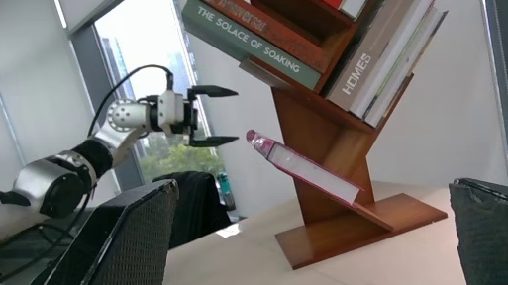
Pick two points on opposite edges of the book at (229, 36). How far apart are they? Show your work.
Real size ≈ 20.1 cm
Opposite edges: (183, 9), (313, 87)
Apparent size = √((313 − 183)² + (87 − 9)²) = 152 px
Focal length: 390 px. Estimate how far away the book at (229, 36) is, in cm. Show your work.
Distance = focal length × real size / apparent size = 390 × 20.1 / 152 = 51.6 cm
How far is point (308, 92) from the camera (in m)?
0.566
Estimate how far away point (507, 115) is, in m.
0.858
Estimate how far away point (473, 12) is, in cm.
86.0
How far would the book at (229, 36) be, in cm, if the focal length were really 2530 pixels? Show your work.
Distance = focal length × real size / apparent size = 2530 × 20.1 / 152 = 334.6 cm
